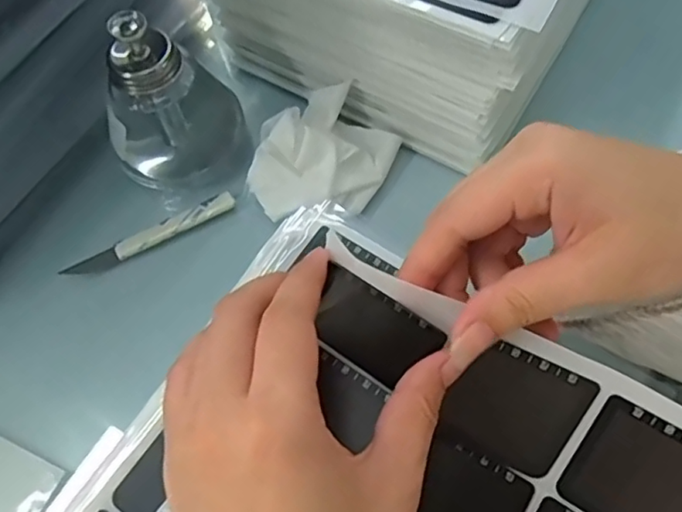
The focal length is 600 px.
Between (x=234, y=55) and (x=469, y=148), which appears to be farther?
(x=234, y=55)

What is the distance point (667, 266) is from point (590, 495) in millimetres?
96

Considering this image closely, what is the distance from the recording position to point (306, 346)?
7.88 inches

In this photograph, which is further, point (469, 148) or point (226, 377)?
point (469, 148)

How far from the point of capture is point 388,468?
0.197m

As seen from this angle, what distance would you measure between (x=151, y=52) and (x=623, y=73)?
16.64 inches

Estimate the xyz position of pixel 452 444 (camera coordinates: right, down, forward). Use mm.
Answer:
(47, 79, 250)

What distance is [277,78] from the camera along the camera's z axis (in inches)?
15.84

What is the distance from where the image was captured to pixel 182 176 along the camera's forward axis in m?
0.376

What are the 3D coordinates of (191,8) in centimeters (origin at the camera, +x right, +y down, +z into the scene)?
(-10.4, -17.2, 41.5)

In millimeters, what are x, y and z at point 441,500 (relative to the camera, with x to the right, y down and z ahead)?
(41, 99, 243)

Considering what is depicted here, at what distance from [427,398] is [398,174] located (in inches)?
7.59

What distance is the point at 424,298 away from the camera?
0.227m

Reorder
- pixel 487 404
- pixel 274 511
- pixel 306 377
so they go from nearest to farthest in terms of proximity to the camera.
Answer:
pixel 274 511 < pixel 306 377 < pixel 487 404

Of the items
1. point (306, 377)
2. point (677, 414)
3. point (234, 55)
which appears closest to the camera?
point (306, 377)

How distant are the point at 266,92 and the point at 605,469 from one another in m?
0.307

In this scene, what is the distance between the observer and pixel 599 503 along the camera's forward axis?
0.233m

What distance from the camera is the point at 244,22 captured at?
0.376 m

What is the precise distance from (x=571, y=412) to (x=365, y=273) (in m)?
0.096

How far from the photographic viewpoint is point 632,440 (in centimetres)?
22.2

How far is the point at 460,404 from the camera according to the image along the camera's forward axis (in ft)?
0.809

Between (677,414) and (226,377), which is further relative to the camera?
(677,414)

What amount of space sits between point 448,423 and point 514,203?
0.326 feet
